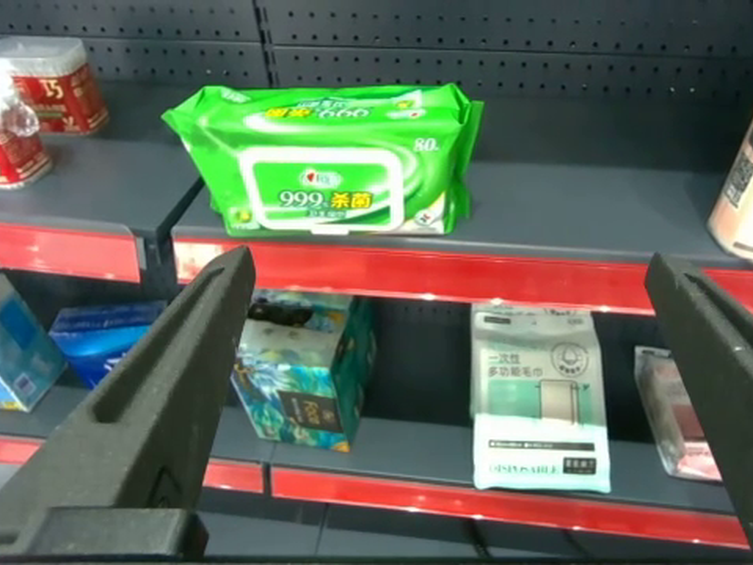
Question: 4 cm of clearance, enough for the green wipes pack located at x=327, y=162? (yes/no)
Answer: No

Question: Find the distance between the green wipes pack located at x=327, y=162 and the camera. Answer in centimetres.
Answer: 34.8 cm

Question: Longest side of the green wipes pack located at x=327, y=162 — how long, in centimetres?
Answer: 19.5 cm

